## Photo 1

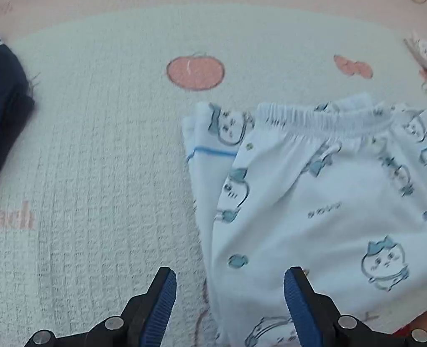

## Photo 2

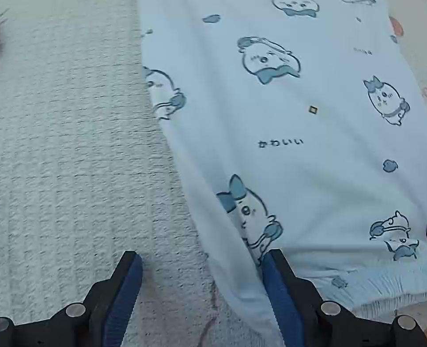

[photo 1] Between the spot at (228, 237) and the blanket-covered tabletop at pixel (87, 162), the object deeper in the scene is the blanket-covered tabletop at pixel (87, 162).
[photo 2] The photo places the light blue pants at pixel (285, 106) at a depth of 137 mm.
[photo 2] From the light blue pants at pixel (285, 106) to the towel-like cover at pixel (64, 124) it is 117 mm.
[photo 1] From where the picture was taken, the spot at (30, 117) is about 217 mm away.
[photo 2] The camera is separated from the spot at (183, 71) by 132 mm.
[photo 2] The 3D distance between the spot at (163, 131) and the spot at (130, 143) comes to 20 mm.
